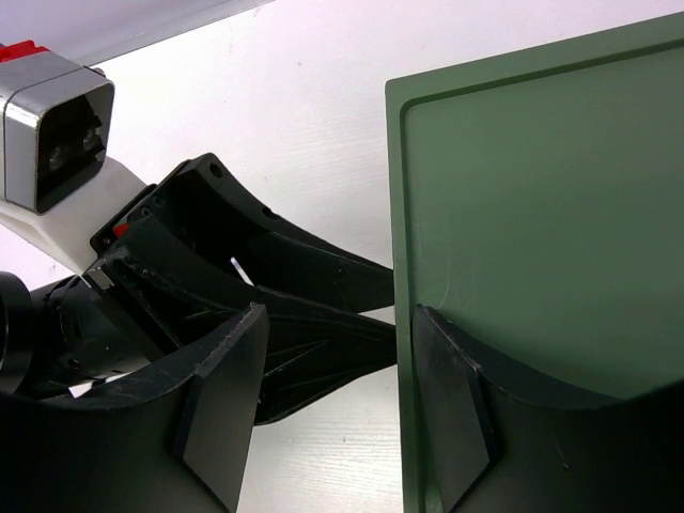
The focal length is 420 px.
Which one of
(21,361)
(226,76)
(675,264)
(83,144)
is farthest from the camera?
(226,76)

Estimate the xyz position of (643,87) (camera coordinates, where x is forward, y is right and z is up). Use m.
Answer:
(0.133, 0.098, 0.054)

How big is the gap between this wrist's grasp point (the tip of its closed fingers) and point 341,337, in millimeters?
26

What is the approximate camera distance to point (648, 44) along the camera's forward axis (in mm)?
131

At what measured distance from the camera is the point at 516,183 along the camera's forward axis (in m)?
0.15

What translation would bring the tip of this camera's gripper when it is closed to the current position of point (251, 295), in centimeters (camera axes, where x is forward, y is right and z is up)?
(1.4, -3.3, 0.5)

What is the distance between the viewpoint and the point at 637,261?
12.9 centimetres

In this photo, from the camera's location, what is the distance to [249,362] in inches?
4.78

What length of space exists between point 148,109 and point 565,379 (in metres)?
0.56

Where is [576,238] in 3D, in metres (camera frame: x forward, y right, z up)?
(0.137, 0.078, 0.005)

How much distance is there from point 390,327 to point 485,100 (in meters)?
0.10

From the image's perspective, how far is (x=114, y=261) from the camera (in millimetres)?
144

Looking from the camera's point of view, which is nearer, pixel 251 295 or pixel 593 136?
pixel 593 136

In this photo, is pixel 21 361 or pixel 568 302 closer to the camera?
pixel 568 302

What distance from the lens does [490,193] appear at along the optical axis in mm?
150

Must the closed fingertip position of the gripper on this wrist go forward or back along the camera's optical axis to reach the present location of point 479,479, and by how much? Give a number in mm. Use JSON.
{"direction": "back", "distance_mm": 74}

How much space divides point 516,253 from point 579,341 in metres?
0.03

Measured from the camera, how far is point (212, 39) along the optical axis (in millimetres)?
508

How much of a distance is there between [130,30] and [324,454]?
0.60 metres

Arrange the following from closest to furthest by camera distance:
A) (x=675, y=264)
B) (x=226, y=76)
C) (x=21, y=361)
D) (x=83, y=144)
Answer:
(x=675, y=264)
(x=83, y=144)
(x=21, y=361)
(x=226, y=76)

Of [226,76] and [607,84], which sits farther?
[226,76]

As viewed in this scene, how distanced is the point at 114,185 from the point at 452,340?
0.465ft

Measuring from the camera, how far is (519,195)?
14.6 centimetres

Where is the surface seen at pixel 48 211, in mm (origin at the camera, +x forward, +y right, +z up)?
(142, -99, 15)

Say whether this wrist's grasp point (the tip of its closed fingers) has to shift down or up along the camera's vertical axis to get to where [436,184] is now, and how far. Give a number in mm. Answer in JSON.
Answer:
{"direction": "up", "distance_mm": 47}

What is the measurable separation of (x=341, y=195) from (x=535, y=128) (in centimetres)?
27.4

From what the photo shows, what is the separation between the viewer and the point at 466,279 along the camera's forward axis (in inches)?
5.86
